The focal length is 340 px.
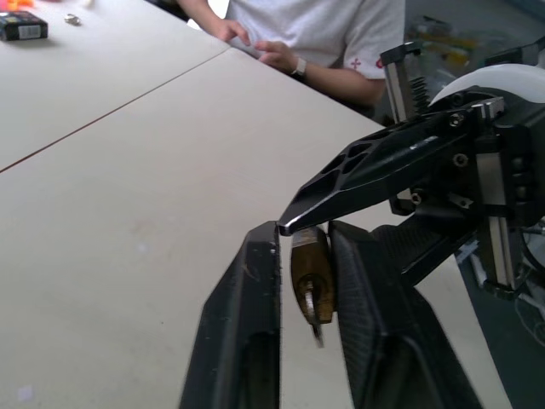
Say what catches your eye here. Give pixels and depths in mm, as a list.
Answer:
- person (315, 35): 777 mm
- brass padlock (311, 267): 88 mm
- small silvery key (315, 319): 84 mm

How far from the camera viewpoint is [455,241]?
124 millimetres

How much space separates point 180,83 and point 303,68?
0.451 meters

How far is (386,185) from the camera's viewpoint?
10.3cm

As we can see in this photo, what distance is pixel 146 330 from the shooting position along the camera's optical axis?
6.44 inches

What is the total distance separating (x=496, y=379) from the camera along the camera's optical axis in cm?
23.3

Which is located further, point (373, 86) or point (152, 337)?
point (373, 86)

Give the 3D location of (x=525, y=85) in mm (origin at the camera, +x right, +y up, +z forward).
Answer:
(89, 43, 117)

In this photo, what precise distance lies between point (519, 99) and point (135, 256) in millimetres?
194

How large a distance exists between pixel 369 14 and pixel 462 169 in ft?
2.538

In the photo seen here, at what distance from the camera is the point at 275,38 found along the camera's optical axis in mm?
792

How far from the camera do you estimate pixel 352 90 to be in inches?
31.22

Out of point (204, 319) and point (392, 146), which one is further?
point (392, 146)

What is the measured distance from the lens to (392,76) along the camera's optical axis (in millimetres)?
141

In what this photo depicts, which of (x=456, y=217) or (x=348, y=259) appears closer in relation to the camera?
(x=348, y=259)

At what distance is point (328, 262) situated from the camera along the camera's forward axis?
8.9 cm

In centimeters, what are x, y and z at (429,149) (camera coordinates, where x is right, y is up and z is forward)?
(5.3, 1.9, 11.3)

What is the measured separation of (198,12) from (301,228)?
0.824 meters
